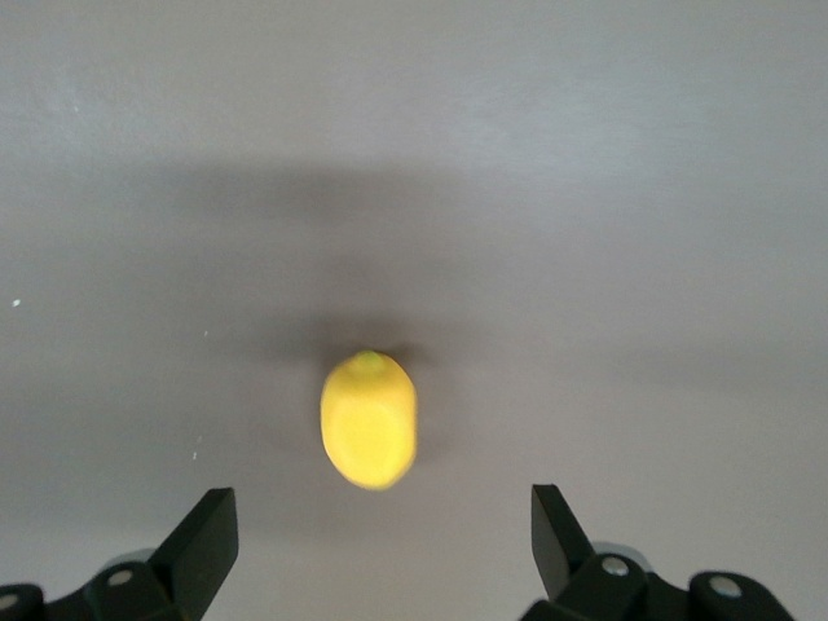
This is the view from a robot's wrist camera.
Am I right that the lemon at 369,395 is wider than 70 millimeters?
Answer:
nope
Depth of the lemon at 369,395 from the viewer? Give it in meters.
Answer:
0.290
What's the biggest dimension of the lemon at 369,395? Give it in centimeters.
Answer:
8.4
